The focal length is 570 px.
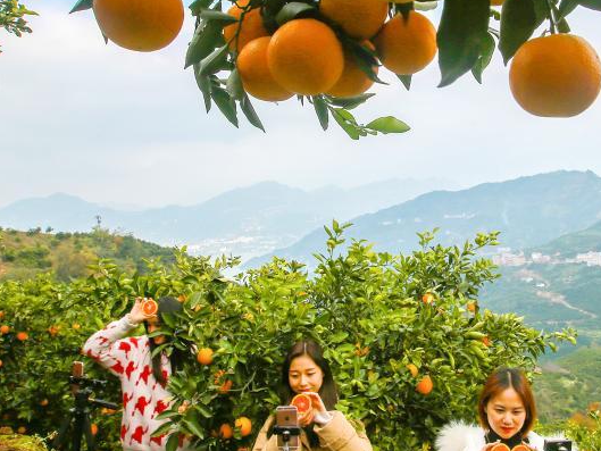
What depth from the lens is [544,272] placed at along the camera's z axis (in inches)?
2935

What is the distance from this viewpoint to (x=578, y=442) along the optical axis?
2.29 meters

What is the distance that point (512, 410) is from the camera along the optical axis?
179cm

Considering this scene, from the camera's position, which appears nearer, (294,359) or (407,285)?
(294,359)

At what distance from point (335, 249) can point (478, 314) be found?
924mm

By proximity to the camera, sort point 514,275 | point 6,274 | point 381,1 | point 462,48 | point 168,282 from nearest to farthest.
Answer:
point 462,48 < point 381,1 < point 168,282 < point 6,274 < point 514,275

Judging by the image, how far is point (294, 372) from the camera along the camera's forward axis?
2.00m

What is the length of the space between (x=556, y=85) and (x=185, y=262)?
2762 millimetres

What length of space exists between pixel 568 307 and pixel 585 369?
1337 inches

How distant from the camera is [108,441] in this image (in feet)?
10.5

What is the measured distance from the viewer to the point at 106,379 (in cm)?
324

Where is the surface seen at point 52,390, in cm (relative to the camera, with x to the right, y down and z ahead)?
(-165, 110, 373)

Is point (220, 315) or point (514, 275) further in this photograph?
point (514, 275)

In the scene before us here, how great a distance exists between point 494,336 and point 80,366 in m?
2.09

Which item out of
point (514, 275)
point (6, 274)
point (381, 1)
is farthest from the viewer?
point (514, 275)

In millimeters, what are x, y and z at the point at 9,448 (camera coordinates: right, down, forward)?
(-1188, 910, 2272)

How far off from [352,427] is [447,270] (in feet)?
6.02

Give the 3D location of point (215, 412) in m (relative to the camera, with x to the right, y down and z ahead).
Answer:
(-0.36, 0.80, 2.38)

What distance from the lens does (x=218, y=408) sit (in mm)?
2380

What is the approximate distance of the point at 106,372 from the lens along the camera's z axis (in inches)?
128

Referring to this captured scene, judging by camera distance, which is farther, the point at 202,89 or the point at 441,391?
the point at 441,391

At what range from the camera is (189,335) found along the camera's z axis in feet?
7.94

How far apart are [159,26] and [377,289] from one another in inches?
96.6
